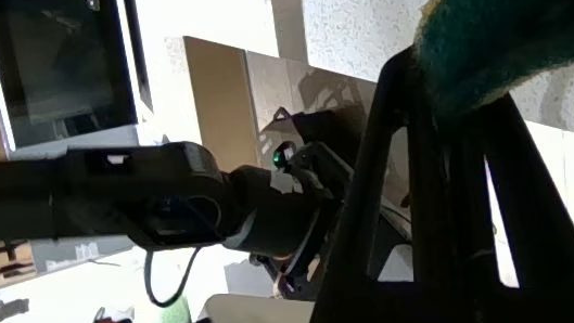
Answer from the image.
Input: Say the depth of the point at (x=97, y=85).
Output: 61 in
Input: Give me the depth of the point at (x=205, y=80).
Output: 52 in
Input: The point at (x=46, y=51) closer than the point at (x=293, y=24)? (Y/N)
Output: N
